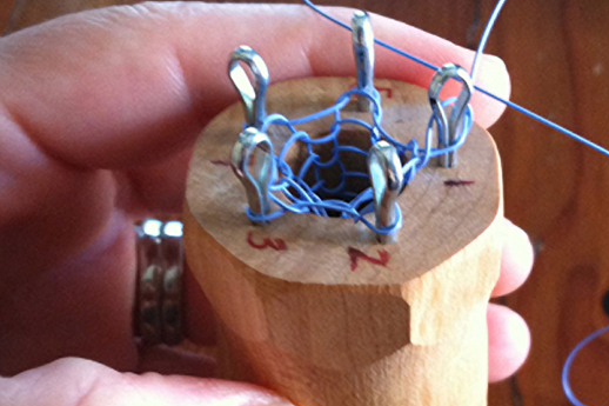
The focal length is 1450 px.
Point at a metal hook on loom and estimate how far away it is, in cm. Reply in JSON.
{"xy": [386, 184], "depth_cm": 20.2}
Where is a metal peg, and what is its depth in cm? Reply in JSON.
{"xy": [456, 112], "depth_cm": 21.7}
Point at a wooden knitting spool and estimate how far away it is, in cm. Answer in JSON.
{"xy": [361, 330], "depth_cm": 20.7}
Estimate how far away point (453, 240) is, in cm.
20.7
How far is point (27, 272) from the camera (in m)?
0.30
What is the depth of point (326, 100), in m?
0.23
